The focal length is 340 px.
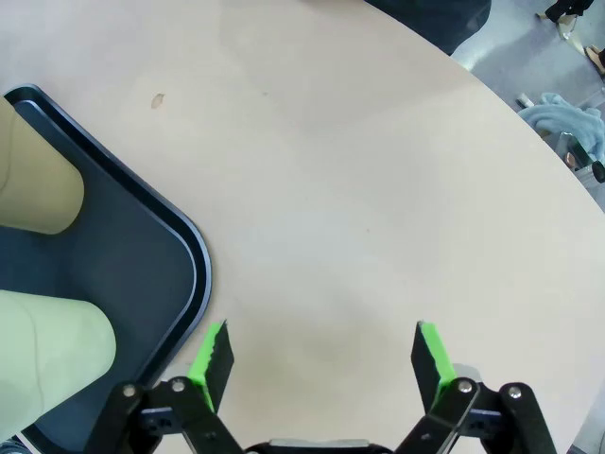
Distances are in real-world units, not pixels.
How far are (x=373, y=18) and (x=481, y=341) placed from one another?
344 mm

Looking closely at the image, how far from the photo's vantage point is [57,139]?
9.88 inches

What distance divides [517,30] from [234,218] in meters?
2.223

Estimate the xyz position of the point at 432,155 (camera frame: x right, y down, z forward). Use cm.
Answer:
(11.7, -7.5, 28.8)

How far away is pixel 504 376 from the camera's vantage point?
0.263 m

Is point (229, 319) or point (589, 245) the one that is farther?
point (589, 245)

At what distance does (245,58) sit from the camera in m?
0.284

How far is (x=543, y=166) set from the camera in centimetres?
30.4

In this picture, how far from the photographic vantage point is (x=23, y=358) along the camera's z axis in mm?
107

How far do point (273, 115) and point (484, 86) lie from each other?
23.5cm

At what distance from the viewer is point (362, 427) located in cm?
24.4

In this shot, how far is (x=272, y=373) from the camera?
245 mm

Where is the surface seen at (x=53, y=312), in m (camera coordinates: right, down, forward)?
(-0.149, 0.044, 0.160)

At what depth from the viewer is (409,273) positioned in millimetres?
268

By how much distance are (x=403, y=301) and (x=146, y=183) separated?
0.225 meters

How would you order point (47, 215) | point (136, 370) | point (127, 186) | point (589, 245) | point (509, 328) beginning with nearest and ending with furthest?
point (47, 215), point (136, 370), point (127, 186), point (509, 328), point (589, 245)

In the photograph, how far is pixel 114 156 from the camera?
24.6cm

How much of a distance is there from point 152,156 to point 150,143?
1.3 centimetres

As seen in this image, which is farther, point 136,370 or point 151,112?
point 151,112

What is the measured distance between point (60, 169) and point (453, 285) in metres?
0.330

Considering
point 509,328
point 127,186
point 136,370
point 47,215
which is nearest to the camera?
point 47,215

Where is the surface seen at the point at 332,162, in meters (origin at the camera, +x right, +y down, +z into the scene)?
(0.023, -0.063, 0.276)

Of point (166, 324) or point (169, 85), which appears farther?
point (169, 85)
